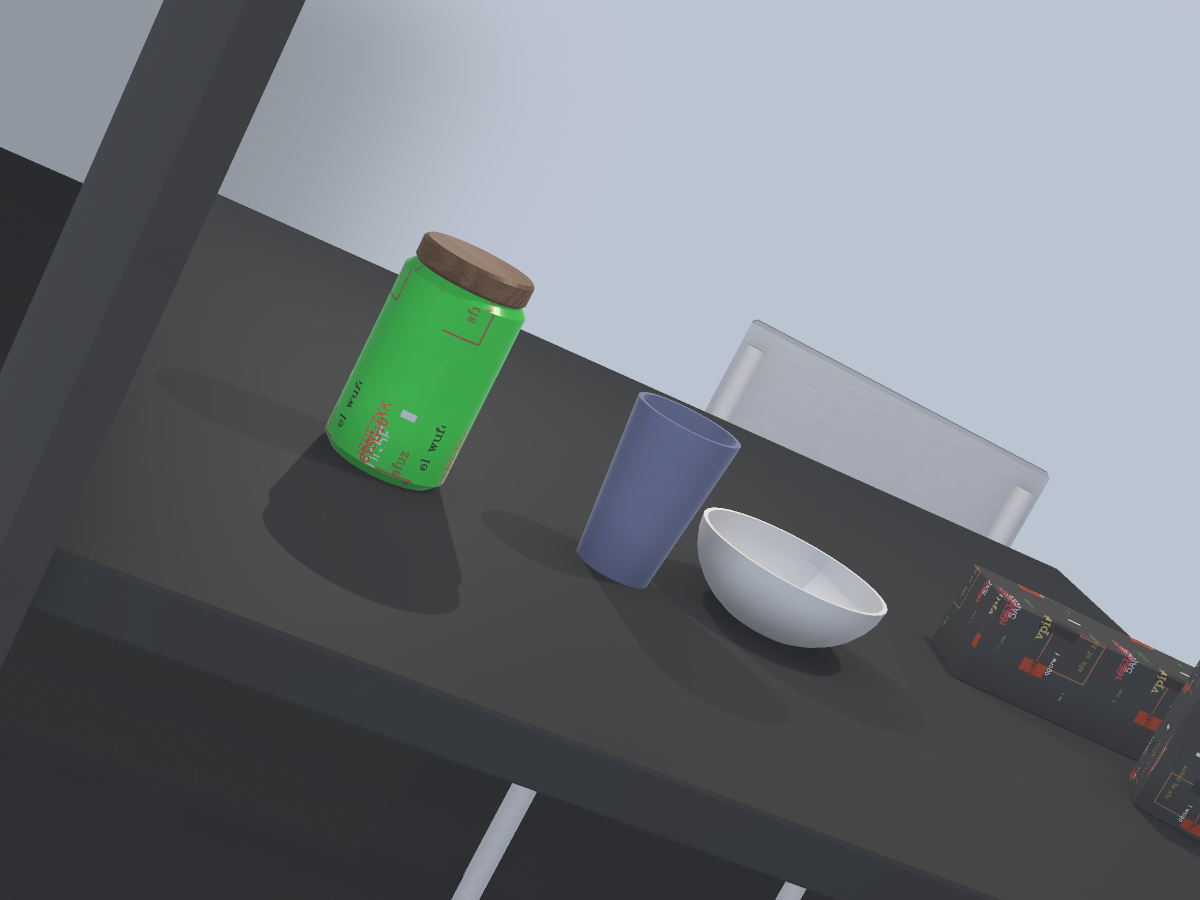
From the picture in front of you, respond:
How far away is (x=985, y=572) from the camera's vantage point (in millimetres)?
1351

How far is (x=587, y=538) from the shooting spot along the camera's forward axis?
1141 millimetres

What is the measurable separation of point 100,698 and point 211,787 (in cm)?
21.0

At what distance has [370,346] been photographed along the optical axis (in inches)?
43.02

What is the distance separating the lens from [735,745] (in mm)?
967

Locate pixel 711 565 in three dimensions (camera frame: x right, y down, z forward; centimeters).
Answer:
(6.8, 7.1, 116.7)

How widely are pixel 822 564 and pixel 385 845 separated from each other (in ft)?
4.725

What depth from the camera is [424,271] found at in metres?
1.074

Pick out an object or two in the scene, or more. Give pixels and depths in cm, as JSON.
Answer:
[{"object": "bowl", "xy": [776, 596], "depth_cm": 113.8}]

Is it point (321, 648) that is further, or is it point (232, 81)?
point (321, 648)

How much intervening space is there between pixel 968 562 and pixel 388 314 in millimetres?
804

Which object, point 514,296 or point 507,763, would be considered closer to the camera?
point 507,763

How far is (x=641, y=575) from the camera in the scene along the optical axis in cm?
113.7

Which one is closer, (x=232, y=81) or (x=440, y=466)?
(x=232, y=81)

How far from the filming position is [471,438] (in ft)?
4.201

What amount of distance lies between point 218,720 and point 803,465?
1192 millimetres

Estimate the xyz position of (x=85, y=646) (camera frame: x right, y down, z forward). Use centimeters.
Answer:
(-72.0, 27.5, 266.7)

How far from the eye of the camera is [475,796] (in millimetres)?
2828
